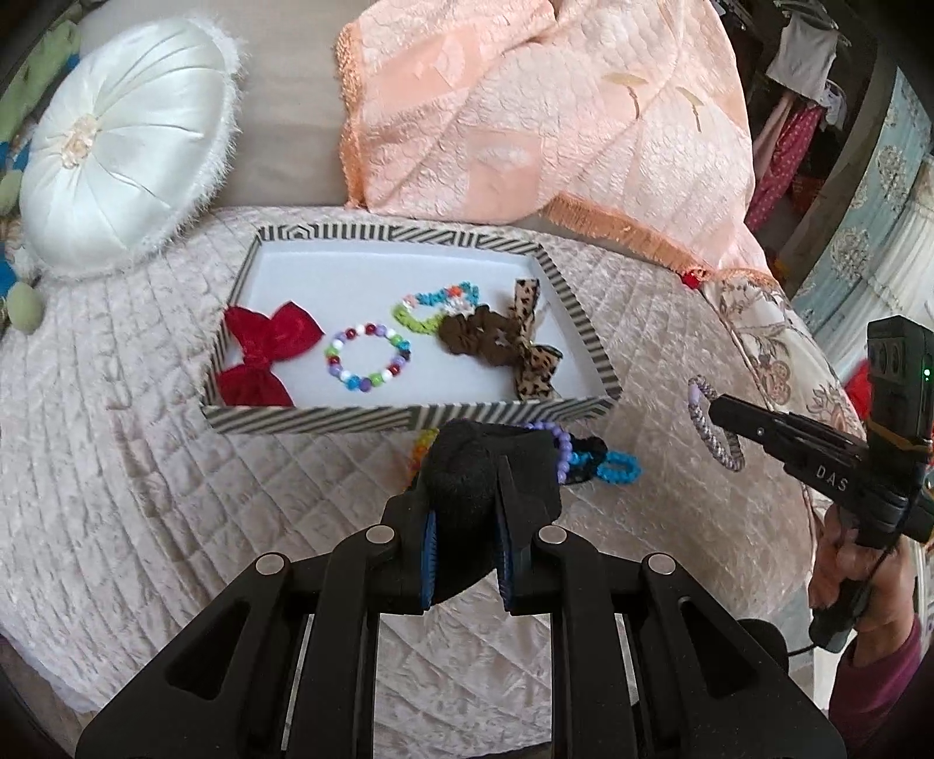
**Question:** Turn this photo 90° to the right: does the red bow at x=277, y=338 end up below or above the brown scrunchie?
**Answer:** Above

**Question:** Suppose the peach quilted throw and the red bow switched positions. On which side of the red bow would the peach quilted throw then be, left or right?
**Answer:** Left

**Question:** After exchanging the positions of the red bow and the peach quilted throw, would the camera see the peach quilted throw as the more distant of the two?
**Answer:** No

